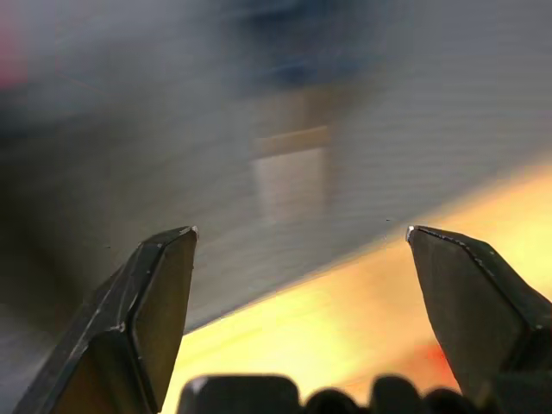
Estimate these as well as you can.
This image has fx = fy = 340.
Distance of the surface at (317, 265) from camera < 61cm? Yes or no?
yes
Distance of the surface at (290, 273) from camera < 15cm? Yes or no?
no
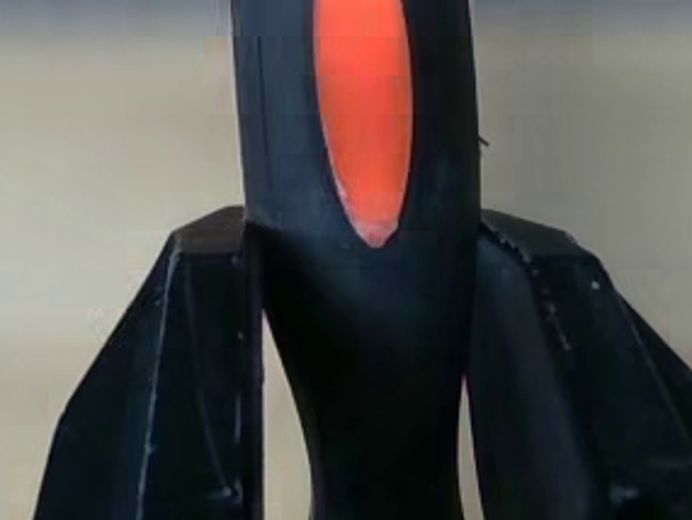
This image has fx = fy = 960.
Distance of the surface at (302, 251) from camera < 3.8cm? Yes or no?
no
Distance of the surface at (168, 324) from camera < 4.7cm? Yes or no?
no
